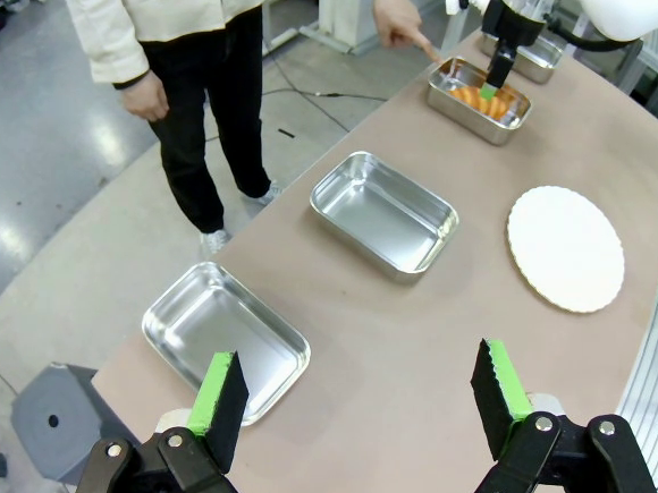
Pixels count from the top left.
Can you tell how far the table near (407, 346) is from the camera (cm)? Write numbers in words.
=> fifty-one centimetres
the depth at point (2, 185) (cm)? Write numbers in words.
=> one hundred seventy-three centimetres
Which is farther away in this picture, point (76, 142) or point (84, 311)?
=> point (76, 142)
